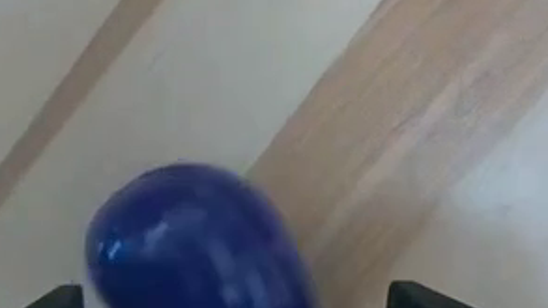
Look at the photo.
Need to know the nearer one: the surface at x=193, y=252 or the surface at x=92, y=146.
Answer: The surface at x=193, y=252
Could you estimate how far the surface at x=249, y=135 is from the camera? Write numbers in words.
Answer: One hundred twenty-nine millimetres
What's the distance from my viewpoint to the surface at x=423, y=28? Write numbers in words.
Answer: One hundred thirty-three millimetres
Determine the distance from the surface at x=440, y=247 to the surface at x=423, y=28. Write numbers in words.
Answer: Forty-five millimetres
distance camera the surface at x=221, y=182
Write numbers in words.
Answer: One hundred seventeen millimetres
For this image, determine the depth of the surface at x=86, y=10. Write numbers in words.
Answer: One hundred twenty-eight millimetres
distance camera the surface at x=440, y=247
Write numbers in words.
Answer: One hundred thirty-one millimetres
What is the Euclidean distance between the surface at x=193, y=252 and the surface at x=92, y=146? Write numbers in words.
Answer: Thirty-seven millimetres
